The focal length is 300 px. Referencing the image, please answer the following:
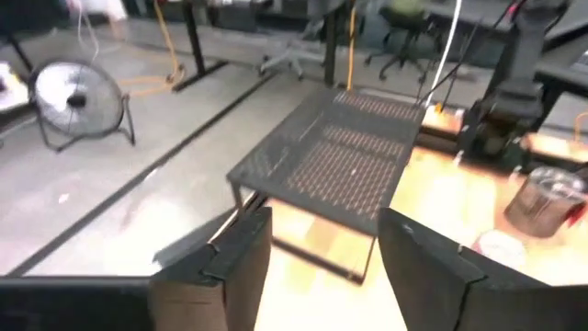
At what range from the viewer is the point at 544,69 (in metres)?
0.832

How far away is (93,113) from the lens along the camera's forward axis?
1.956 m

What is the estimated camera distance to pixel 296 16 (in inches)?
71.74

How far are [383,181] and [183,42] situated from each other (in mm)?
3832

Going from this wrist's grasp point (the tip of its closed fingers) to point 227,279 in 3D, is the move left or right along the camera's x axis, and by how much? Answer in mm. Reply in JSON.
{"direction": "left", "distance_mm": 24}

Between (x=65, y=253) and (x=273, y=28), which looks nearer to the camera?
(x=65, y=253)

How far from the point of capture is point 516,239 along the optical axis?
440 mm

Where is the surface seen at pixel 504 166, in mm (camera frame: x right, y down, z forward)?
(419, -4, 592)

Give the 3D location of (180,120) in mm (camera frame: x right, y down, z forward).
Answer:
(-898, -369, 2293)

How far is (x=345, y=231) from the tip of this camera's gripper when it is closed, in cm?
41.2

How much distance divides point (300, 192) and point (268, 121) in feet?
6.359

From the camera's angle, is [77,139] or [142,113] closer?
[77,139]

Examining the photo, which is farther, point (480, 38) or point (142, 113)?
point (142, 113)

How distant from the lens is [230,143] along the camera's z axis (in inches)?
81.49

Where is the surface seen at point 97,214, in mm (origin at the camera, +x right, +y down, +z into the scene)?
(-1080, 250, 1601)

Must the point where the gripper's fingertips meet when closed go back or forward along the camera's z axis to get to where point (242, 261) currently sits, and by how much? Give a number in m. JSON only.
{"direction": "back", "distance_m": 0.041}

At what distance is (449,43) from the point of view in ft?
3.112

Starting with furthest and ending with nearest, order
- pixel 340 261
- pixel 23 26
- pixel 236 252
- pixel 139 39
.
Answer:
pixel 139 39
pixel 23 26
pixel 340 261
pixel 236 252

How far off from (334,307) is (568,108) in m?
2.933

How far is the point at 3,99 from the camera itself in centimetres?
194.1

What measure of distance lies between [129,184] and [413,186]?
1.716 meters

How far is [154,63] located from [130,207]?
2113 millimetres

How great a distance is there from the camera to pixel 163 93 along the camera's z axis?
2645 mm

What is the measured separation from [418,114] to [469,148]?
7.70 inches

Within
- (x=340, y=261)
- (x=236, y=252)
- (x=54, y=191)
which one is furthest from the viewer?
(x=54, y=191)

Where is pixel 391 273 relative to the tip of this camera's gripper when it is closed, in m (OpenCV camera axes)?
(0.020, 0.014, -0.016)

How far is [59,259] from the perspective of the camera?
1400 millimetres
